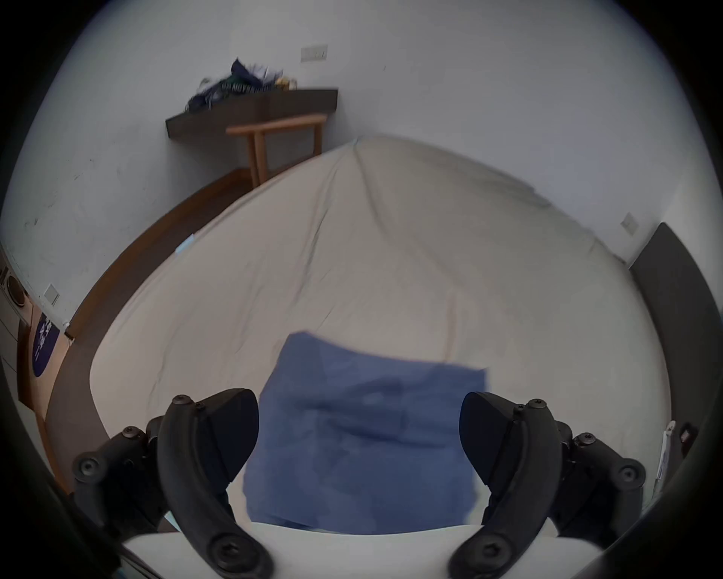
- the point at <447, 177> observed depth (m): 0.67
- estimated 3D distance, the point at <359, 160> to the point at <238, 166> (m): 1.44
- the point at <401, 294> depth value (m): 0.31
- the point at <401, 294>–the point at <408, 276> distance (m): 0.04
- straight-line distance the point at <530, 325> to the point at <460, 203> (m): 0.39
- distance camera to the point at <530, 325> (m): 0.31
